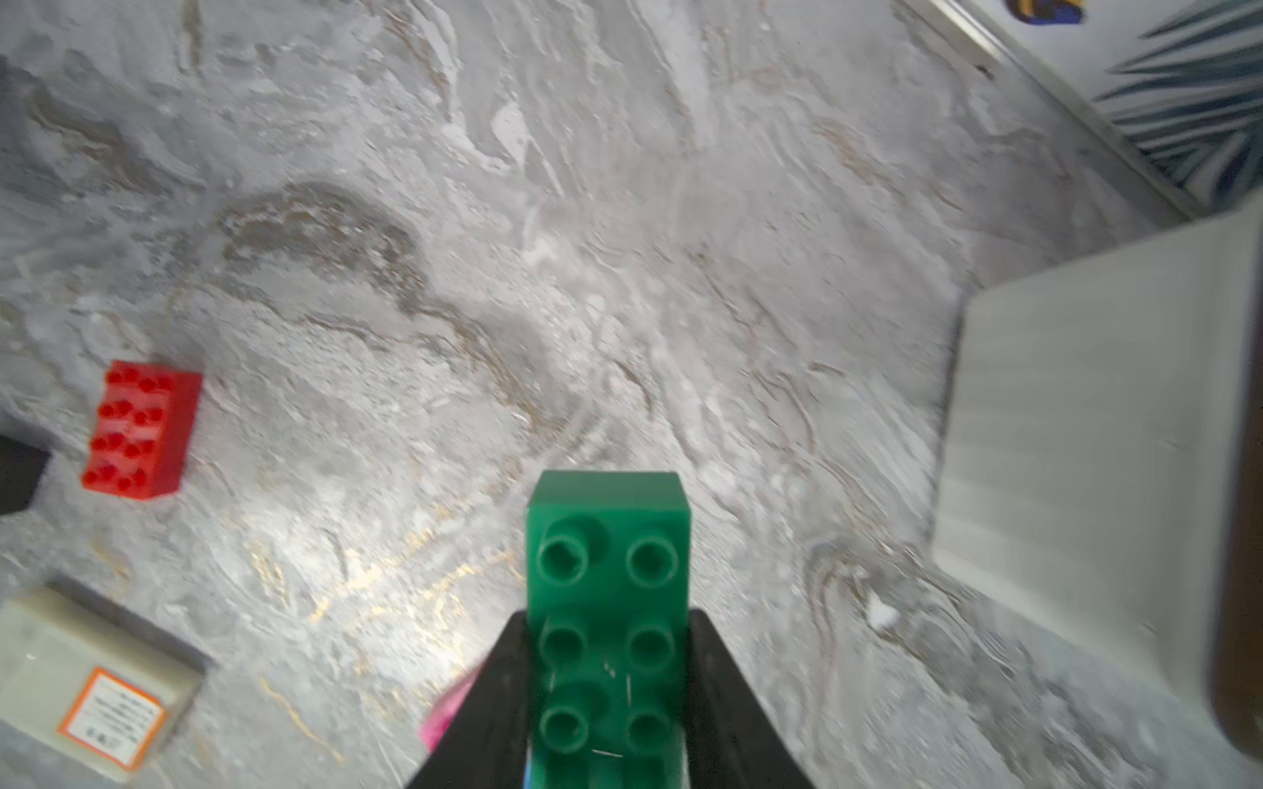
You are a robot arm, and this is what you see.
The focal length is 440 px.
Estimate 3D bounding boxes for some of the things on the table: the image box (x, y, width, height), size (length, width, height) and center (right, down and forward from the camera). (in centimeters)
- red toy brick: [82, 360, 119, 140]; [6.2, 3.8, 2.1]; [-25.5, 1.7, 22.3] cm

